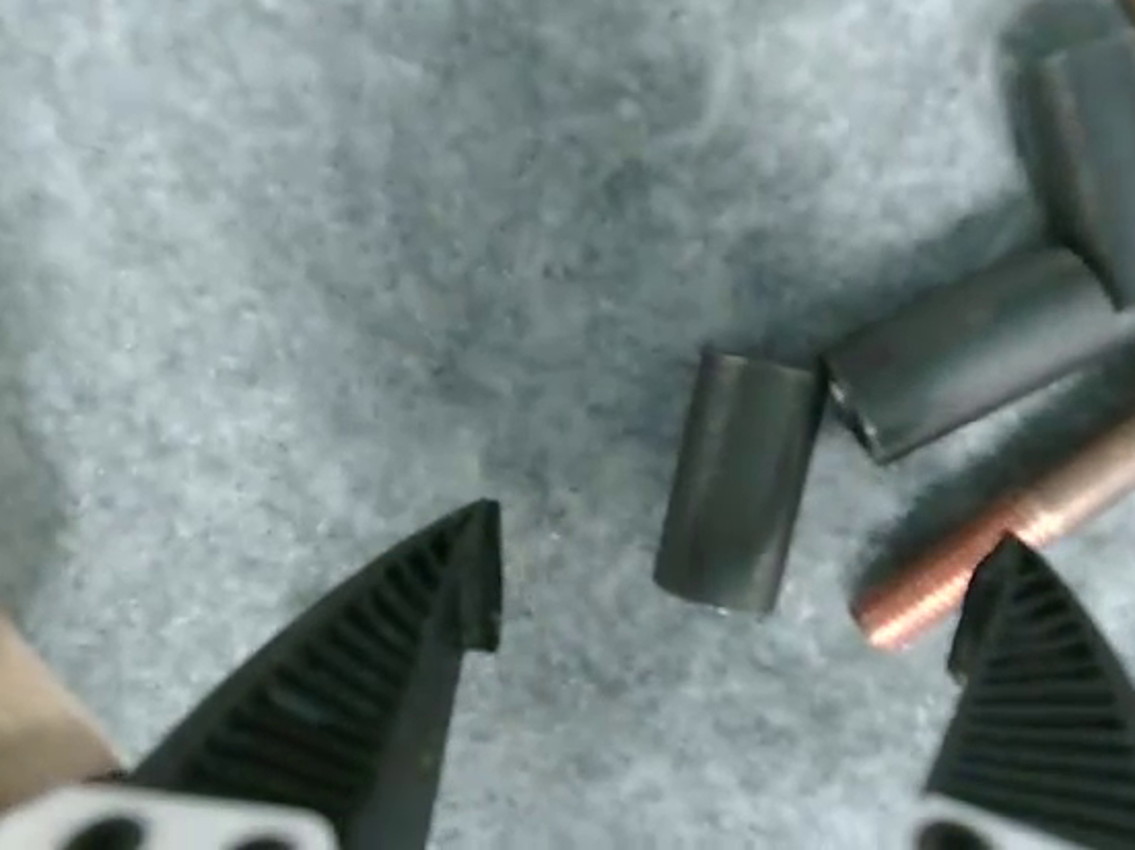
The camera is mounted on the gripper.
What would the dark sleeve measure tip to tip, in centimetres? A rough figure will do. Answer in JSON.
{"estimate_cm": 3}
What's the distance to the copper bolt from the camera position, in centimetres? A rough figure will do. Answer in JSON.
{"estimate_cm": 12}
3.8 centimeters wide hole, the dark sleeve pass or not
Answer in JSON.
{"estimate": true}
